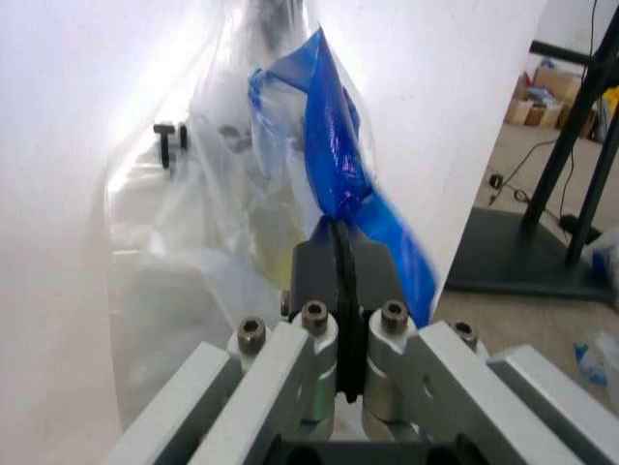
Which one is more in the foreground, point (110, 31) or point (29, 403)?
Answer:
Point (110, 31)
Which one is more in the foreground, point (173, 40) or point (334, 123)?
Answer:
Point (334, 123)
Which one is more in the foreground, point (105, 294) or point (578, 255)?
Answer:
Point (105, 294)
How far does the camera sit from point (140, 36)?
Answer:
Approximately 261 millimeters
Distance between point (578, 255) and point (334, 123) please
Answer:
Approximately 1502 millimeters
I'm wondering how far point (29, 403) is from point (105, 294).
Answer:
Approximately 120 millimeters
